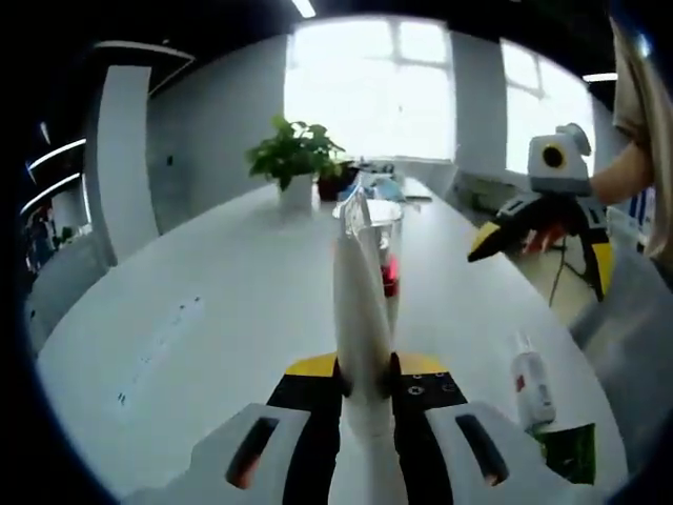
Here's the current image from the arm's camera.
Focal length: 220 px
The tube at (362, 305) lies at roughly 8 cm from the camera.
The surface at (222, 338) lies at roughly 24 cm from the camera.
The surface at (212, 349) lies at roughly 22 cm from the camera.
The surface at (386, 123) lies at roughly 188 cm from the camera.
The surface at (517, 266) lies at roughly 192 cm from the camera.
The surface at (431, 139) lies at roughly 192 cm from the camera.
